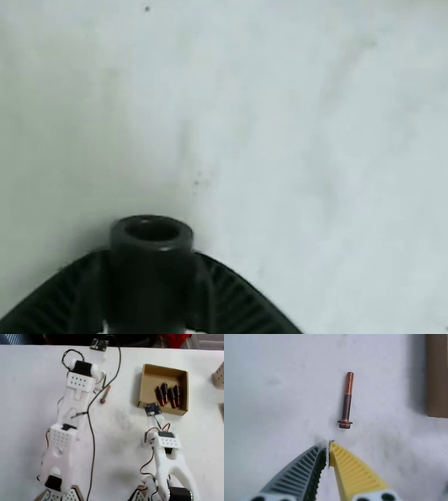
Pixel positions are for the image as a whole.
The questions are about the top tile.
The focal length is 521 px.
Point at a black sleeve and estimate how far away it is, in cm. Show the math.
Pixel: (150, 302)
Opposite edges: (102, 292), (192, 307)
Size in the image = sqrt((192 - 102)**2 + (307 - 292)**2) = 91 px
True size ~ 2.1 cm
Depth = focal length * true size / size in the image = 521 * 2.1 / 91 = 12.0 cm
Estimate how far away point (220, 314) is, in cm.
10.6
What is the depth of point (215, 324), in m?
0.103
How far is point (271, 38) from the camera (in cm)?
12.2
